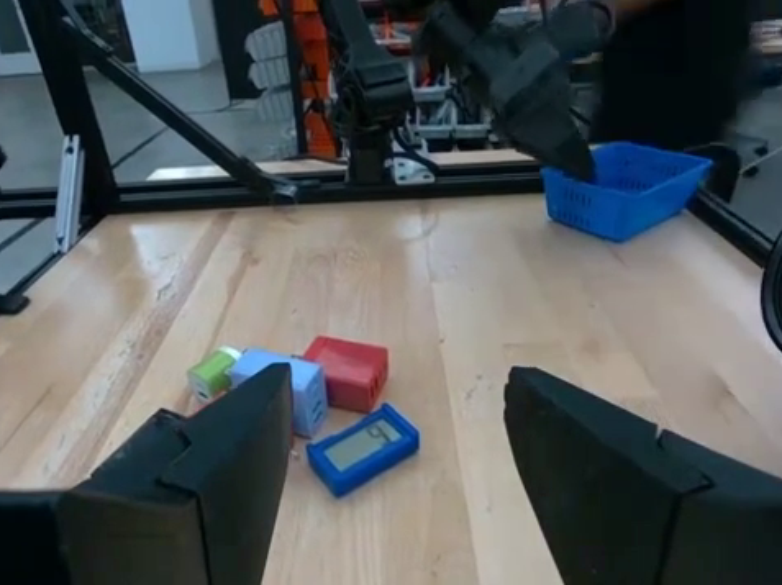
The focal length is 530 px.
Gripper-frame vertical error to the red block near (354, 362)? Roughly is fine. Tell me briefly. You'd move 12 cm down.
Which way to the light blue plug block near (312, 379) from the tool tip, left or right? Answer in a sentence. The light blue plug block near (312, 379) is positioned to the gripper's left.
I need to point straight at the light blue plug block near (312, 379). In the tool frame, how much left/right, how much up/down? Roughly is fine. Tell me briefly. You'd move 3 cm left and 11 cm down.
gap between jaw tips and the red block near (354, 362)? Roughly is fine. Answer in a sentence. Distance from the claw tips to the red block near (354, 362) is estimated at 26 cm.
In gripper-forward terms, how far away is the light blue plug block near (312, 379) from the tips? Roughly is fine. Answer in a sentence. The forward distance from the fingertips along the gripper's pointing direction to the light blue plug block near (312, 379) is 20 cm.
